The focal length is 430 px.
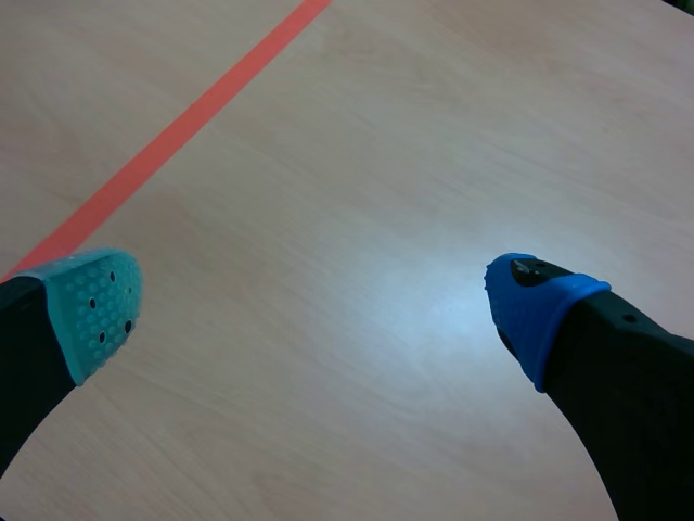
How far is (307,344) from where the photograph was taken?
27.6 cm

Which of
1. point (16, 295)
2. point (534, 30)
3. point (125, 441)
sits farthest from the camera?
point (534, 30)

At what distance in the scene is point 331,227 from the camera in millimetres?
311

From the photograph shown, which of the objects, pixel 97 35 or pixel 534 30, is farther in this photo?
pixel 534 30

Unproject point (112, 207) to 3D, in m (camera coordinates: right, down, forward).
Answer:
(-0.168, -0.035, 0.293)

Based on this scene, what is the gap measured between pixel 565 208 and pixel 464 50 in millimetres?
180

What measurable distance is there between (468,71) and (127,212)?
315mm

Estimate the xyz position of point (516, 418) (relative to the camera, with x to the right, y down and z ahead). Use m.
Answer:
(0.107, 0.105, 0.276)

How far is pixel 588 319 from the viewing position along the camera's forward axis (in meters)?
0.08

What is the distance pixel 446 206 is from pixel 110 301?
0.888 ft

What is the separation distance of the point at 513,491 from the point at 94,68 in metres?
0.43

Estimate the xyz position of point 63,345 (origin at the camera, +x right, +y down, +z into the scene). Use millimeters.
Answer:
(-60, 18, 87)

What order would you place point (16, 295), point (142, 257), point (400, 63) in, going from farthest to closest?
point (400, 63) → point (142, 257) → point (16, 295)

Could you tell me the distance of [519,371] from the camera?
288 mm

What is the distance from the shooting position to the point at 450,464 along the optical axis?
10.24 inches

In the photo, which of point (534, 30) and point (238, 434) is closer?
point (238, 434)

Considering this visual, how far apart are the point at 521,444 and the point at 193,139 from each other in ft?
1.04

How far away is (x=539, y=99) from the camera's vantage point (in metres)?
0.39

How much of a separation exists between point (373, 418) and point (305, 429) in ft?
0.14

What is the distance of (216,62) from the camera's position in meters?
0.35

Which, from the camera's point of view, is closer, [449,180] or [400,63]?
[449,180]

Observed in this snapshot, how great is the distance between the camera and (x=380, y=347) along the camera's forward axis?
0.28 metres

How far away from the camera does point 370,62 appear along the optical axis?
37.7 cm
